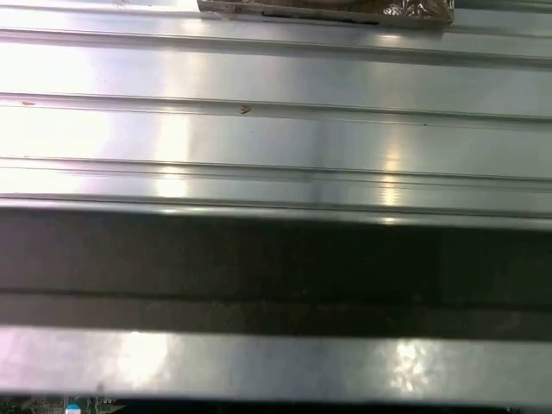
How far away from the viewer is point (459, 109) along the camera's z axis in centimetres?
21.5

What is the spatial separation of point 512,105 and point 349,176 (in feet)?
0.37

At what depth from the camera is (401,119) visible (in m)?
0.22

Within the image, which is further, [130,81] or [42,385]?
[130,81]

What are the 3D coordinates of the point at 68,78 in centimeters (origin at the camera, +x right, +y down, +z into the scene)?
(-12.7, -8.2, 20.9)

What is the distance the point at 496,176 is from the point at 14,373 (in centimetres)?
30.0

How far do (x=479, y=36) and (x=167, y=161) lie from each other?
215mm

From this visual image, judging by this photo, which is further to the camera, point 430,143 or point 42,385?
point 430,143

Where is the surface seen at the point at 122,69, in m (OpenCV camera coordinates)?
(-0.094, -0.088, 0.211)

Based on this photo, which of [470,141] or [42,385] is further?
[470,141]

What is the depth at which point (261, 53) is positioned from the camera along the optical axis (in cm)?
21.5

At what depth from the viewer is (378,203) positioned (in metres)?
0.21

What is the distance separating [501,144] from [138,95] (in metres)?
0.23

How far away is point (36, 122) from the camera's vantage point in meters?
0.21

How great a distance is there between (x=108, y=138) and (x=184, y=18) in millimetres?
89

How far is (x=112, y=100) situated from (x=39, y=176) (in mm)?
66

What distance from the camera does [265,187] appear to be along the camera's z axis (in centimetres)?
21.5

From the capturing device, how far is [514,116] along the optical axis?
0.707 ft

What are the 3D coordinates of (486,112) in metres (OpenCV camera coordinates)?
(0.135, -0.063, 0.216)

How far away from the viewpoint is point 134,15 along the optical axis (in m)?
0.21

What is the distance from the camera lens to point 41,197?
0.688ft
